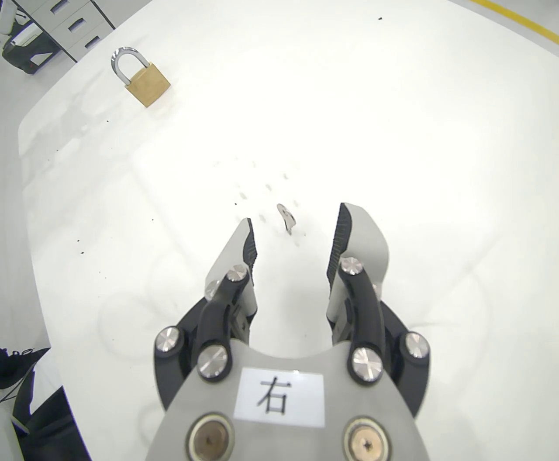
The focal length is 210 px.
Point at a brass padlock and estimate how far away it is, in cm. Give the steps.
Position in the image: (146, 84)
Edge pixels: (124, 86), (149, 62)
Apparent size = √((149 − 124)² + (86 − 62)²) = 35 px
Real size ≈ 4.2 cm
Depth = focal length × real size ÷ apparent size = 210 × 4.2 ÷ 35 = 25.2 cm
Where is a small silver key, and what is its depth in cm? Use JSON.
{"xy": [286, 217], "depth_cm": 17.2}
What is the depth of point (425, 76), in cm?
18.2
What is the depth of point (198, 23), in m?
0.304
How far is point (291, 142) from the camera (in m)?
0.195
